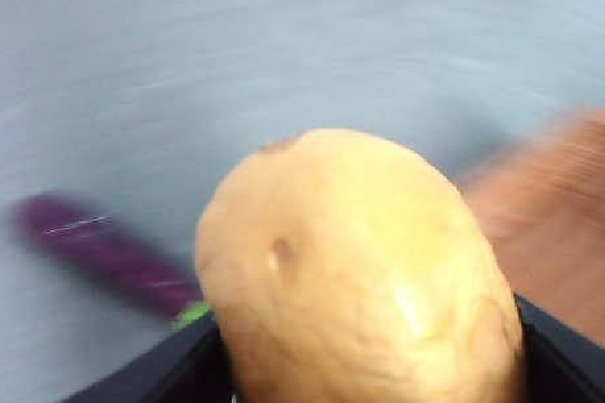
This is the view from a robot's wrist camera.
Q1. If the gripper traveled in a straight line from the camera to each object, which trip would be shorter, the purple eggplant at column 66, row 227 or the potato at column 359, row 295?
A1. the potato

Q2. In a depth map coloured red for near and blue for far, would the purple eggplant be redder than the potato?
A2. no

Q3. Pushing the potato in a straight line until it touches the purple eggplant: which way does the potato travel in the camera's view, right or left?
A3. left

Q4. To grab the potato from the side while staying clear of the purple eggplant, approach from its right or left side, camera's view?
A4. right

